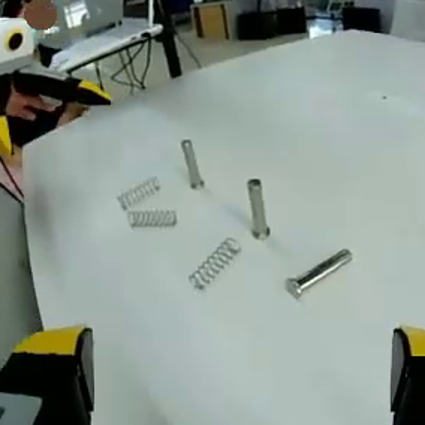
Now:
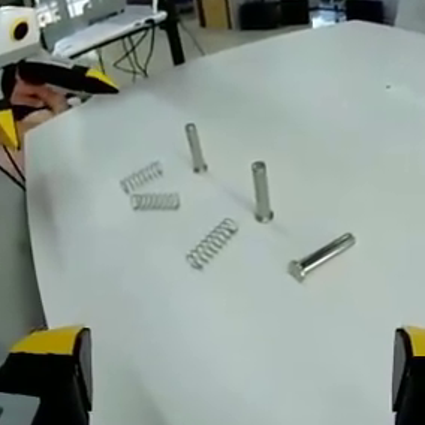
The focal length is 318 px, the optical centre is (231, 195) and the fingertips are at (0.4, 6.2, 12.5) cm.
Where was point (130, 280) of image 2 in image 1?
[130, 297]
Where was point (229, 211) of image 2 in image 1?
[229, 229]
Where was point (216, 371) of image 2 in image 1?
[217, 387]
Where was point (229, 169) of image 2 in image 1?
[227, 185]
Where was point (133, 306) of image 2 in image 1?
[134, 322]
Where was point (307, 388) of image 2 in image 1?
[305, 401]
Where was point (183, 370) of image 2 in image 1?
[185, 384]
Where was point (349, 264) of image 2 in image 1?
[346, 280]
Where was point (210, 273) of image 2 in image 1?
[211, 293]
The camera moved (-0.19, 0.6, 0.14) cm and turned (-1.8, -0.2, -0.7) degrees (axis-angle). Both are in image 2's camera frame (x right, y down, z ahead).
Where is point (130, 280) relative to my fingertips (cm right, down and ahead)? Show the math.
In image 1: (130, 297)
Lens distortion: too large to triangulate
Depth by eye: about 25.3 cm
Right of the camera: about -8.5 cm
Down from the camera: about 7.2 cm
Offset = (right, down, depth) - fingertips = (-8.5, 7.2, 25.3) - (0.4, 6.2, 12.5) = (-8.9, 1.0, 12.8) cm
Between the fingers? no
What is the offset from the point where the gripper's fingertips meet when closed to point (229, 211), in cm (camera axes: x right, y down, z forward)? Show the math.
In image 1: (229, 229)
Lens distortion: small
With the camera's turn undone = (229, 229) rotated by (1.8, 0.2, 0.7) degrees = (230, 219)
Shift in y = 219 - 211 = 8 px, too small to triangulate
Depth by eye: about 30.3 cm
Right of the camera = (x - centre x) * depth / focal length = (229 - 231) * 30.3 / 318 = -0.2 cm
Down from the camera = (y - centre y) * depth / focal length = (211 - 195) * 30.3 / 318 = 1.5 cm
Offset = (right, down, depth) - fingertips = (-0.2, 1.5, 30.3) - (0.4, 6.2, 12.5) = (-0.6, -4.7, 17.8) cm
Between the fingers? no
